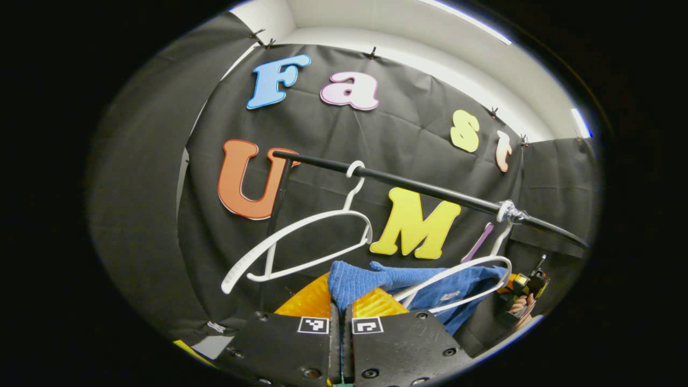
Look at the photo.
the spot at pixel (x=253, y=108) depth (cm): 49.8
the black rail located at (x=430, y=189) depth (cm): 20.4
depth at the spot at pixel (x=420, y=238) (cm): 57.9
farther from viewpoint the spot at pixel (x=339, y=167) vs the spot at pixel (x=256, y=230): spot at pixel (x=256, y=230)
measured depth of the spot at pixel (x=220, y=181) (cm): 50.5
